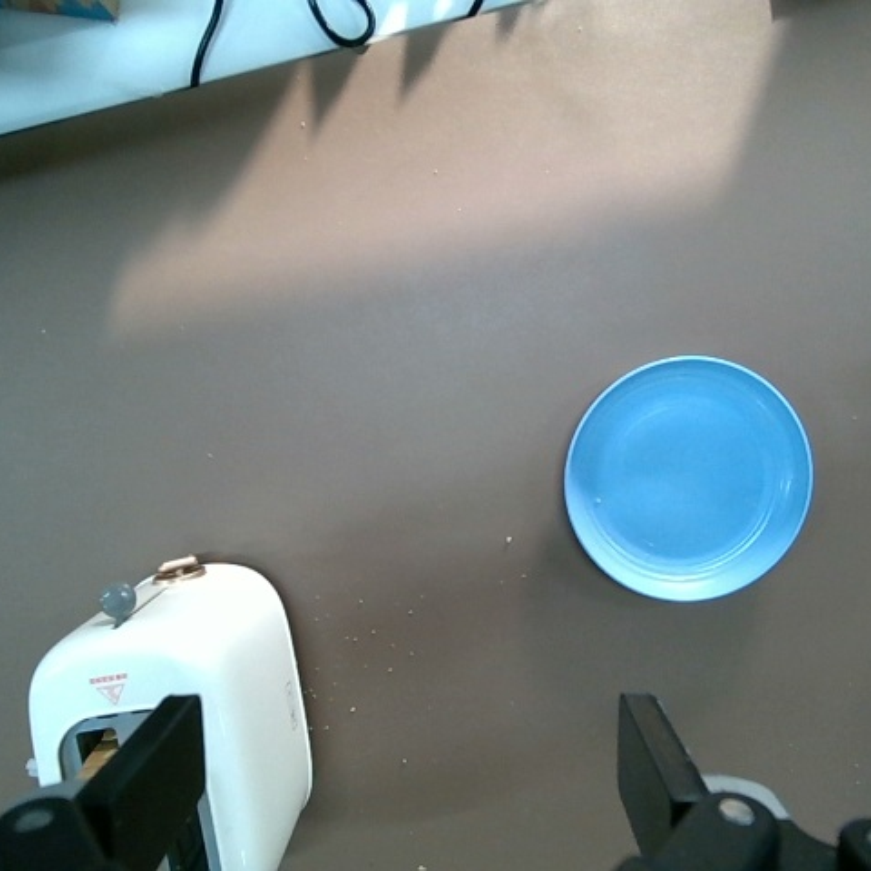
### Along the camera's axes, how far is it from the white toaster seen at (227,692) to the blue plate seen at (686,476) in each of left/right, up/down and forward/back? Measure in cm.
33.4cm right / 13.1cm up / 13.3cm forward.

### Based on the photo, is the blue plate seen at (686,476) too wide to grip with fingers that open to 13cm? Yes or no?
Yes.

